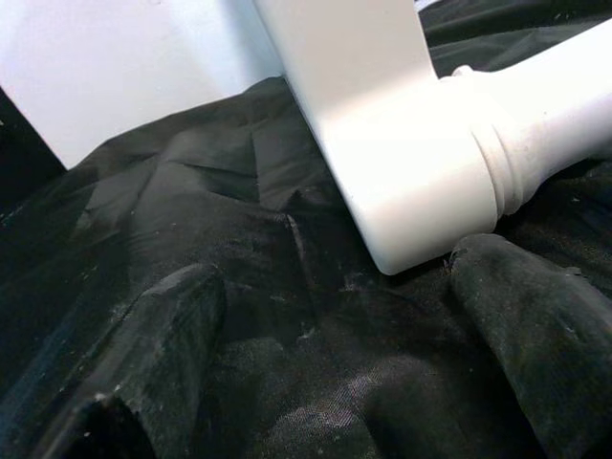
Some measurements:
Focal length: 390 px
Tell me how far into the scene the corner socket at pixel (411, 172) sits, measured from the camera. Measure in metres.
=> 0.115
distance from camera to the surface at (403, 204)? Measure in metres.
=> 0.116
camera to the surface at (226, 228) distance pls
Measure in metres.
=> 0.173
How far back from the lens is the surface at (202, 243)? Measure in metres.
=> 0.166
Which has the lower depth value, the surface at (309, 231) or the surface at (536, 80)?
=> surface at (536, 80)
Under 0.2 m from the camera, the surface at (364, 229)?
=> Yes.
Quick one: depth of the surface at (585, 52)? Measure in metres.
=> 0.115
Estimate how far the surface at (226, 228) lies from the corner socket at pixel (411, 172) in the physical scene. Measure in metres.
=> 0.090
